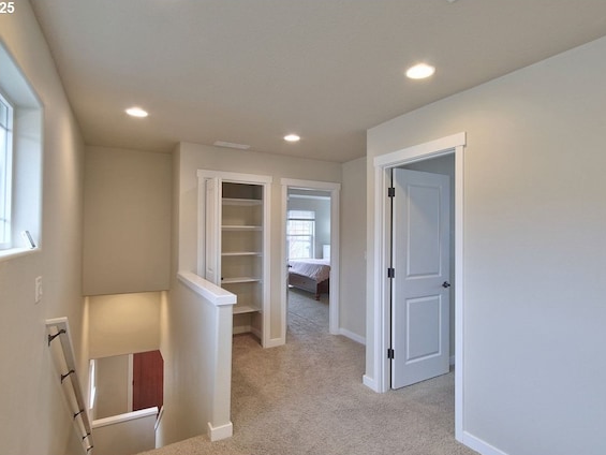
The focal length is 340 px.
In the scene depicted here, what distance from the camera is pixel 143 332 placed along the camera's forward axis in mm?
5390

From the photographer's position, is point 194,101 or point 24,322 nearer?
point 24,322

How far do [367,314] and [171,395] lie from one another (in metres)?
2.84

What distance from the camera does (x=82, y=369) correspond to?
160 inches

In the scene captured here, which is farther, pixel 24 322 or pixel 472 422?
pixel 472 422

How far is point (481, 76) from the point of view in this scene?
2.17 meters

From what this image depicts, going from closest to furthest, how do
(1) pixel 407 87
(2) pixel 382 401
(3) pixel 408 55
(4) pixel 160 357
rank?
(3) pixel 408 55 → (1) pixel 407 87 → (2) pixel 382 401 → (4) pixel 160 357

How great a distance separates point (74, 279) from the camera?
136 inches

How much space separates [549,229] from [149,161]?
14.7 ft

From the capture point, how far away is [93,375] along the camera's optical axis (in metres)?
6.01

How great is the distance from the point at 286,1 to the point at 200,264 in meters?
3.11

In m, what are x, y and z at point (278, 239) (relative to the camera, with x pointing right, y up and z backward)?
(-0.32, -0.16, -4.47)

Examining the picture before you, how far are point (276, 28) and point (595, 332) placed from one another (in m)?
2.25

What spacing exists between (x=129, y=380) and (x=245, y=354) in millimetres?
4175

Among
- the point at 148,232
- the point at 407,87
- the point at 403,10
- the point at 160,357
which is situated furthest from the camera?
the point at 160,357

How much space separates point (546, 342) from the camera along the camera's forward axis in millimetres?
1921

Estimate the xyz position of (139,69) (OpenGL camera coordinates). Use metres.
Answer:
(-1.03, 1.00, -2.17)

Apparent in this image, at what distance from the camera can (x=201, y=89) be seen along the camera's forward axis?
247 centimetres

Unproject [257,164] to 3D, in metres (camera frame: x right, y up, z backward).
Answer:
(-0.57, 0.80, -4.36)

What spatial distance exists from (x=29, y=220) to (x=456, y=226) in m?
2.63

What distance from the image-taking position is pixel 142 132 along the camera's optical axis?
3650mm

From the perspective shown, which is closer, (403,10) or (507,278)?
(403,10)

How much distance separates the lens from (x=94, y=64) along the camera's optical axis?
2.12 metres
